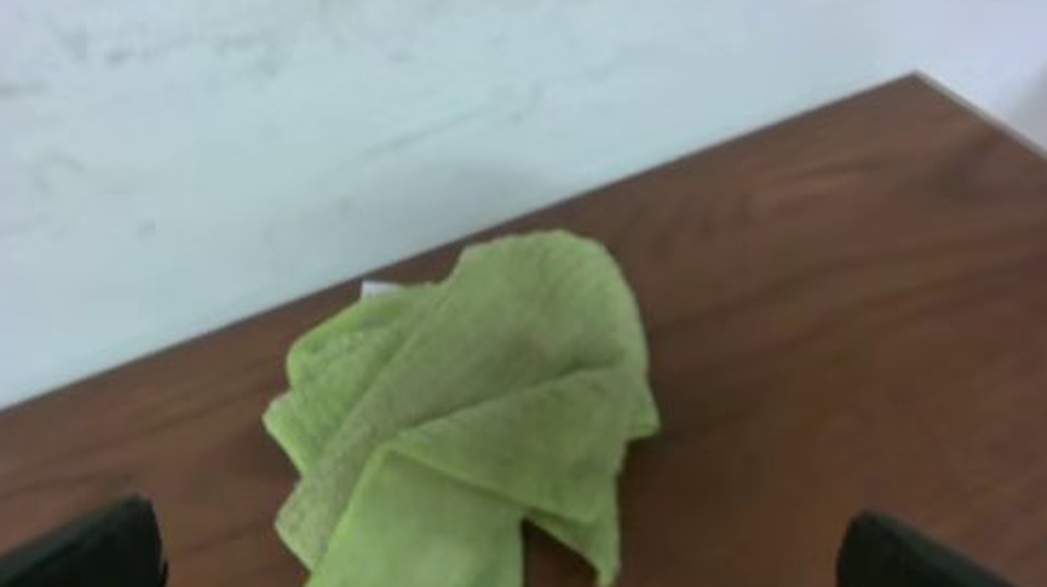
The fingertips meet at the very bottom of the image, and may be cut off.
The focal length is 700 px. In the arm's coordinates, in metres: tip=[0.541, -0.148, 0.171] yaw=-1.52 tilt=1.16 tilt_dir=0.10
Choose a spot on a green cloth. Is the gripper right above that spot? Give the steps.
Green cloth: pixel (465, 406)
Where the gripper would land: below the picture
Error right in the picture ≈ -0.031 m
Error up in the picture ≈ 0.127 m
Picture right, in the arm's axes = (cos(yaw), sin(yaw)) = (cos(-1.52), sin(-1.52)) = (0.051, -0.999)
Picture up, in the arm's axes = (-sin(yaw), cos(yaw)) = (0.999, 0.051)
Move = error right · picture right + error up · picture up = -0.031 · (0.051, -0.999) + 0.127 · (0.999, 0.051) = (0.125, 0.037) m
Target = tip + move = (0.541, -0.148) + (0.125, 0.037) = (0.666, -0.111) m
Distance to move = √(0.125² + 0.037²) = 0.130 m
Lined up (within 0.02 m)? 0.130 ≥ 0.02, so no
